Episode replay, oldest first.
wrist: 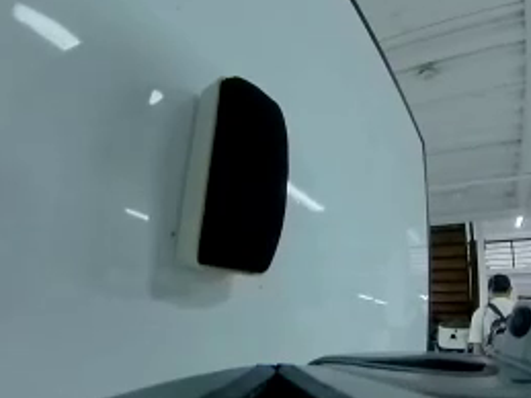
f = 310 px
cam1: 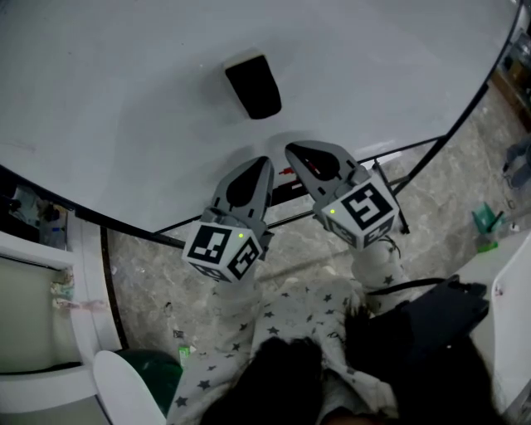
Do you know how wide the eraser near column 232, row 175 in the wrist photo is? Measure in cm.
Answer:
Probably around 6.1 cm.
